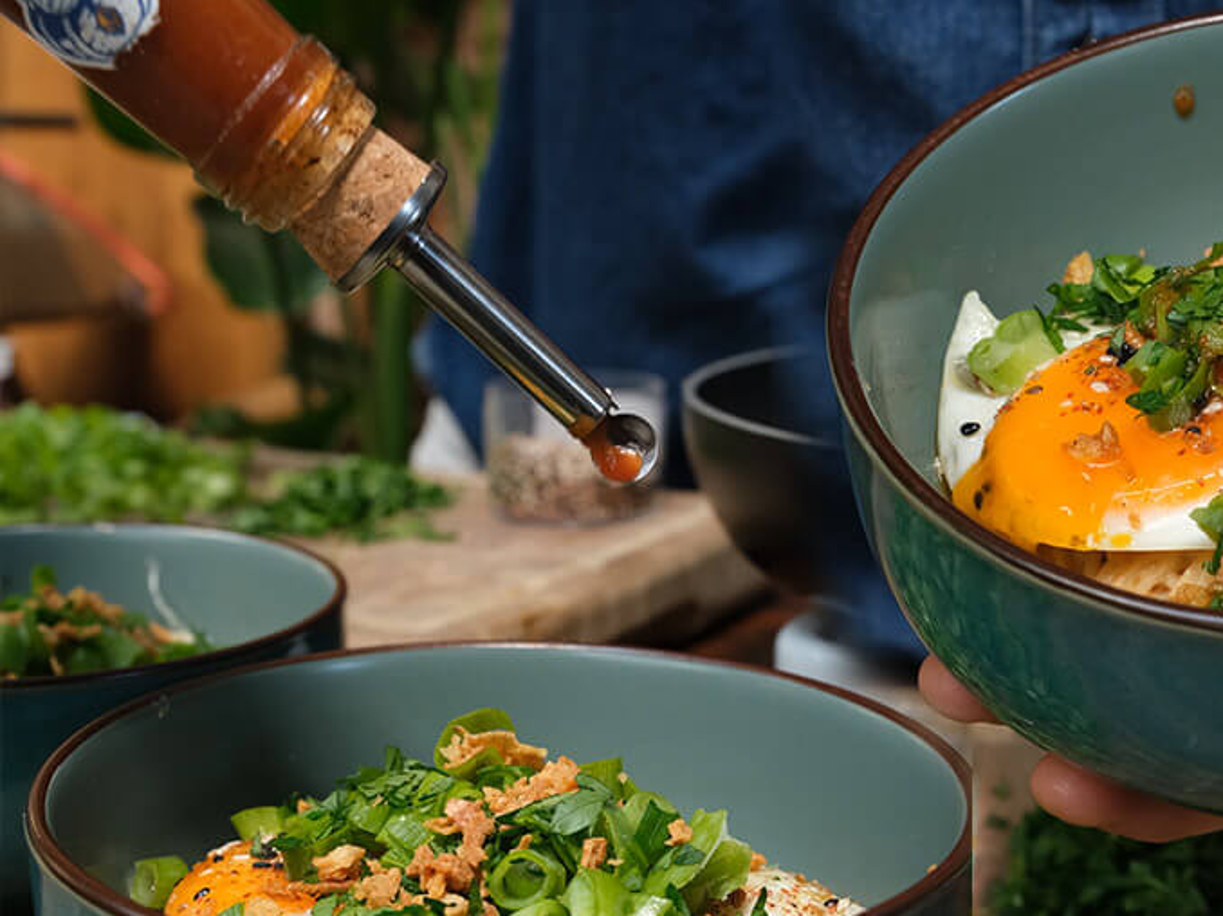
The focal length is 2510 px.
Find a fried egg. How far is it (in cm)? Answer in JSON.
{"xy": [1103, 451], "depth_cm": 44.3}
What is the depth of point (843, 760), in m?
0.494
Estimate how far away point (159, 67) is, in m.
0.421
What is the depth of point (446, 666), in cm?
51.0
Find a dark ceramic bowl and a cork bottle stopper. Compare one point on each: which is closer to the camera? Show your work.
Dark ceramic bowl: at (789, 489), depth ≈ 61.5 cm
Cork bottle stopper: at (359, 202), depth ≈ 44.1 cm
Comparison: 44.1 < 61.5
Closer to the camera: cork bottle stopper
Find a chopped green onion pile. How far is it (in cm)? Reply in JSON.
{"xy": [502, 861], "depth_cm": 42.7}
